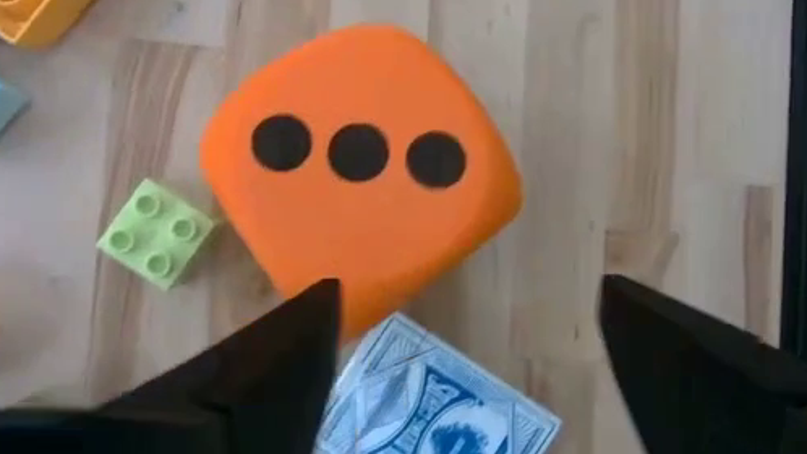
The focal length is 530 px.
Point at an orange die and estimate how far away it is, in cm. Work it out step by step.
Location: (360, 175)
Endpoints: (248, 245), (471, 91)
Apparent span = sqrt((471 - 248)^2 + (245 - 91)^2) = 271 px
Real span: about 7.6 cm
Depth = focal length * real span / apparent span = 530 * 7.6 / 271 = 14.9 cm
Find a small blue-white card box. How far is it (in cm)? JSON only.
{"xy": [436, 415], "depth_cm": 22.2}
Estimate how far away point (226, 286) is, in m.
0.222
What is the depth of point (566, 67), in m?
0.249
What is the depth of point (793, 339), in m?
0.268
